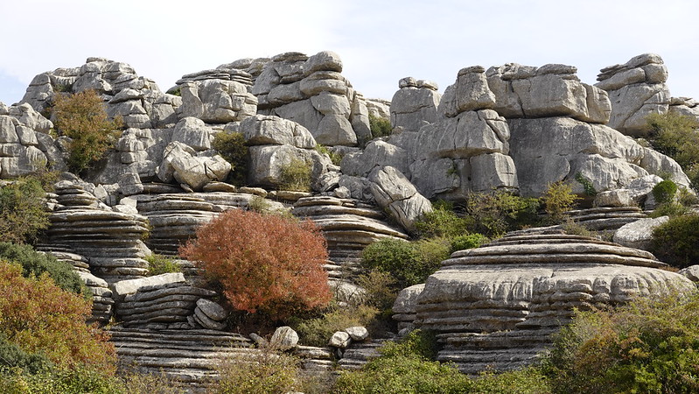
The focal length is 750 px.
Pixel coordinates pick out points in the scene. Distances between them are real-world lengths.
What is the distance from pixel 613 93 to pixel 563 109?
603 inches

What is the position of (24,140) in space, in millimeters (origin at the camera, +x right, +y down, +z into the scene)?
(-17457, -3027, 39969)

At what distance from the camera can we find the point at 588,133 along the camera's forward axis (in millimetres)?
37875

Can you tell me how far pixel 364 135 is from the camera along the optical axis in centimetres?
4981

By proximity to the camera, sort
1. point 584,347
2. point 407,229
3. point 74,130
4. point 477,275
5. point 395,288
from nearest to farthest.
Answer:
point 584,347 < point 477,275 < point 395,288 < point 407,229 < point 74,130

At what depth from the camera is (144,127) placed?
4716 centimetres

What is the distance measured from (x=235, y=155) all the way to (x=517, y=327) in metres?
22.4

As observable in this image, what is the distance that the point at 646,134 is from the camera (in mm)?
49906

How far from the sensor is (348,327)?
25125 mm

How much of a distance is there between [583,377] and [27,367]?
12581 millimetres

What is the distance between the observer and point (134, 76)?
2056 inches

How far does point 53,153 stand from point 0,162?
326 centimetres

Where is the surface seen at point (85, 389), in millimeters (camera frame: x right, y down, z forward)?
(-6194, 4502, 17469)

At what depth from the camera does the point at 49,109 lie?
5050cm

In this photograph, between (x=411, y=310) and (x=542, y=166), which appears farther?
(x=542, y=166)

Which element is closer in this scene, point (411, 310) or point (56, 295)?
point (56, 295)

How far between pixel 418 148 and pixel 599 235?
12.9 m

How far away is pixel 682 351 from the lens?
14.6 m

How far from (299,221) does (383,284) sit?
223 inches

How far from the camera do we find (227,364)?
20.5m

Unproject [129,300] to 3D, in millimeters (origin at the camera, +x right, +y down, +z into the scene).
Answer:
(-8257, 3883, 27906)

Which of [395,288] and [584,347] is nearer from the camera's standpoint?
[584,347]

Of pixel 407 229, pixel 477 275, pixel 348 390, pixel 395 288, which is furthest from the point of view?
pixel 407 229
